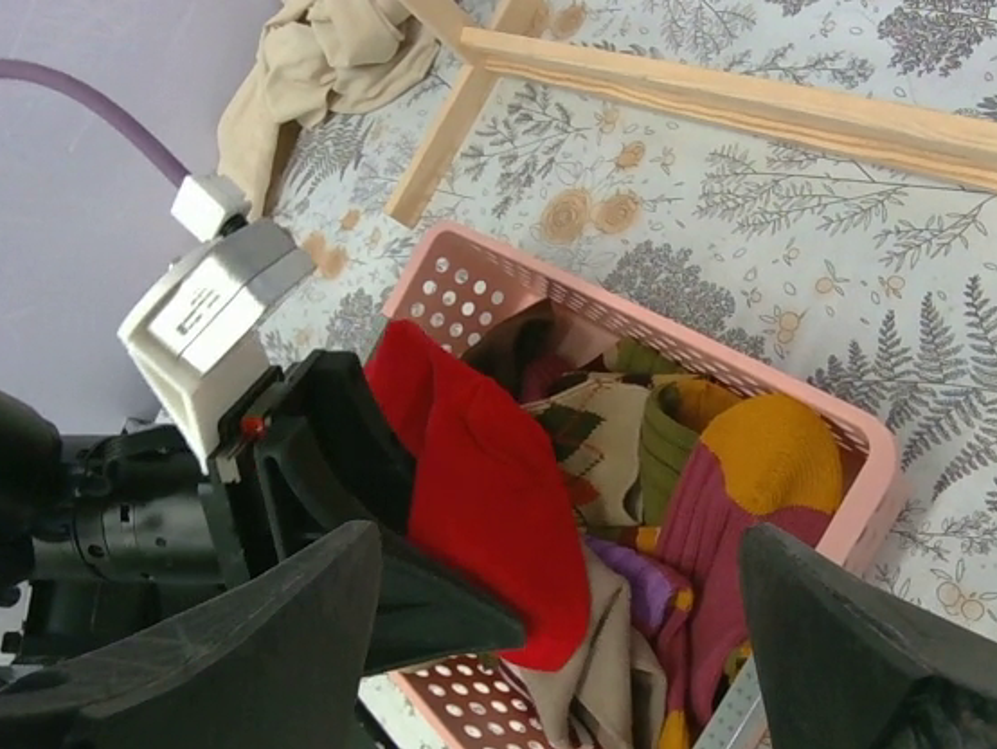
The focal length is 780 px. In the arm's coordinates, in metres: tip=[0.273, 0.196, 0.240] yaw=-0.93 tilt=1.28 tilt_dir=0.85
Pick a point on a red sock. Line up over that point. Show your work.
Red sock: pixel (490, 521)
Going straight down, the gripper lands at: (886, 632)
Gap right in the picture ≈ -0.105 m
Gap up in the picture ≈ 0.038 m
Picture right, in the arm's axes = (cos(yaw), sin(yaw)) = (cos(-0.93), sin(-0.93)) = (0.598, -0.802)
Picture up, in the arm's axes = (-sin(yaw), cos(yaw)) = (0.802, 0.598)
Move = gap right · picture right + gap up · picture up = -0.105 · (0.598, -0.802) + 0.038 · (0.802, 0.598) = (-0.032, 0.107) m
Target = tip + move = (0.273, 0.196) + (-0.032, 0.107) = (0.241, 0.303) m
Distance to move = √((-0.032)² + 0.107²) = 0.112 m
Lined up before moving (within 0.02 m)? 0.112 ≥ 0.02, so no
